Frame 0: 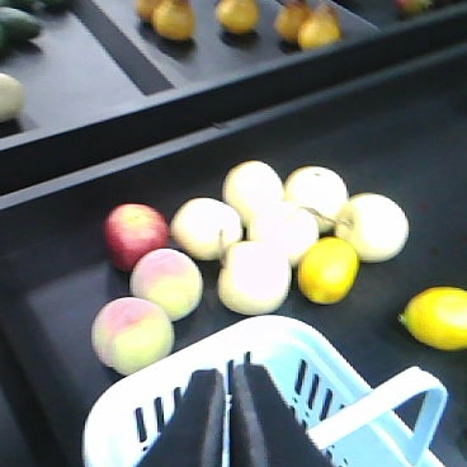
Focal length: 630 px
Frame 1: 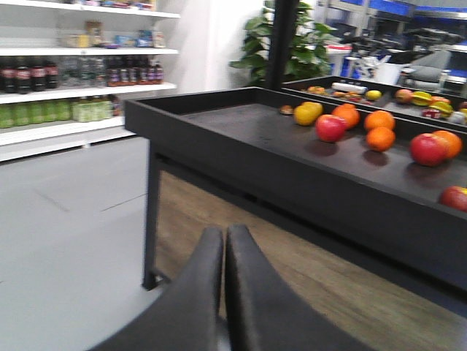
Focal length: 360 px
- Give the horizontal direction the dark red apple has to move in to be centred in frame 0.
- Right
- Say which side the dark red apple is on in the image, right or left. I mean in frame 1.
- Right
